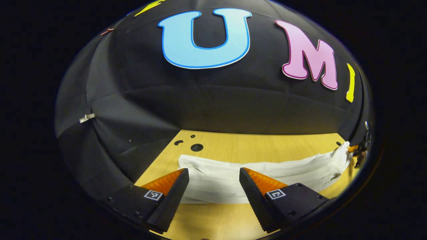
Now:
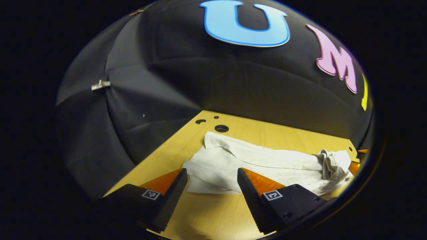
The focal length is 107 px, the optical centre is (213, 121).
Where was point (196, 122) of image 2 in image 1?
[175, 143]
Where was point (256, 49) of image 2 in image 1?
[214, 70]
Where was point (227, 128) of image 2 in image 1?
[202, 146]
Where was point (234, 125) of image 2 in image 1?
[208, 142]
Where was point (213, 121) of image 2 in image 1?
[189, 140]
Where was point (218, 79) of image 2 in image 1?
[185, 103]
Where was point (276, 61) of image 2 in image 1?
[236, 79]
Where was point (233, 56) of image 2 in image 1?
[193, 81]
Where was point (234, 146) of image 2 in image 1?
[203, 166]
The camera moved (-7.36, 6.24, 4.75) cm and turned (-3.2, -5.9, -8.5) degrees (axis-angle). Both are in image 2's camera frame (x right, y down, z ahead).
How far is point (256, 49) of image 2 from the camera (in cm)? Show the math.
In image 1: (214, 70)
Lens distortion: too large to triangulate
Depth by eye: about 24.1 cm
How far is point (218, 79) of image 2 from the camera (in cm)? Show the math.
In image 1: (185, 103)
Lens distortion: too large to triangulate
Depth by eye: about 37.4 cm
